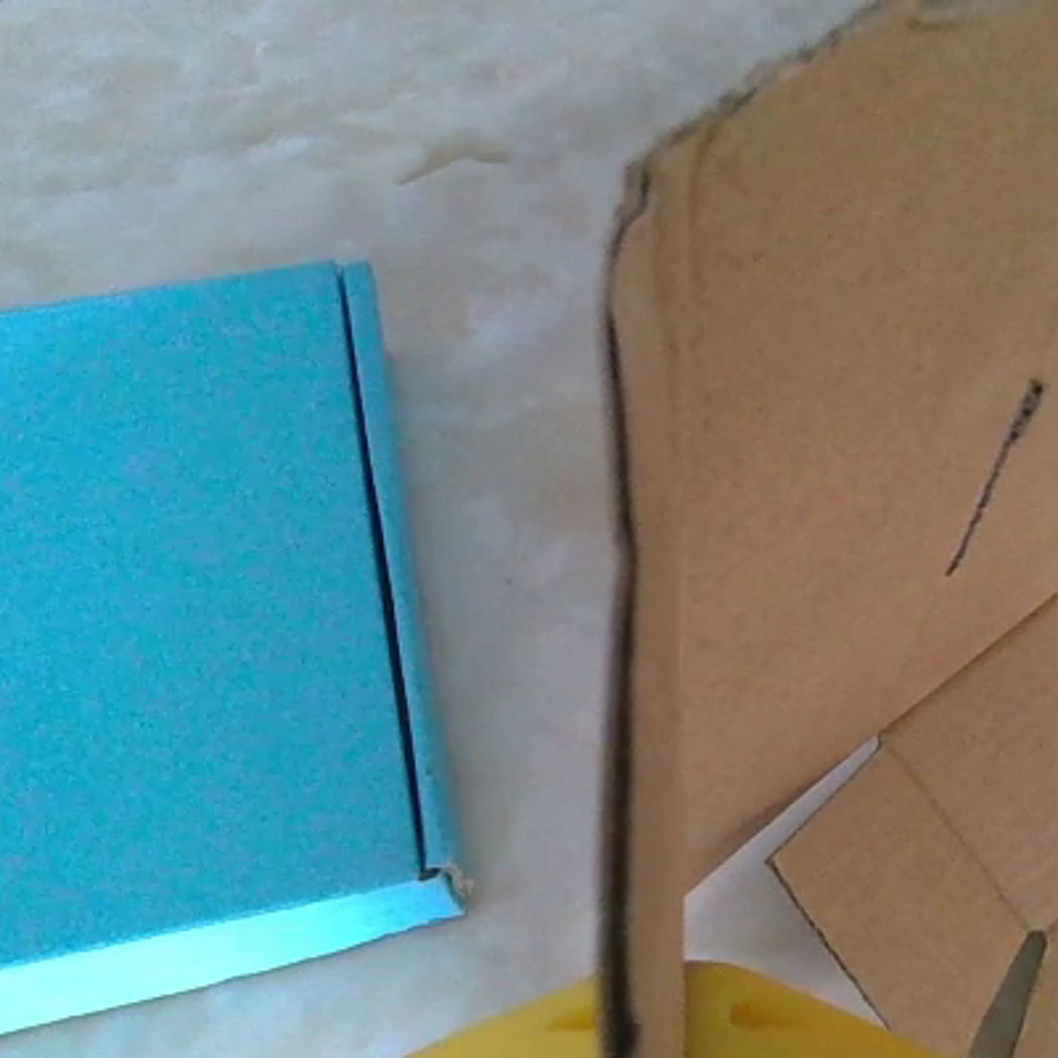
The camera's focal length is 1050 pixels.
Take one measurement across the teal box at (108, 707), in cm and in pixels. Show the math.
Actual size ≈ 13.4 cm
Edges: (49, 307), (152, 995)
Size in pixels = √((152 − 49)² + (995 − 307)²) = 696 px
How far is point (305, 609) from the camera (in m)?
0.185
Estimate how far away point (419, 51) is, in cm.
27.6
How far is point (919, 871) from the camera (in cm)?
19.6
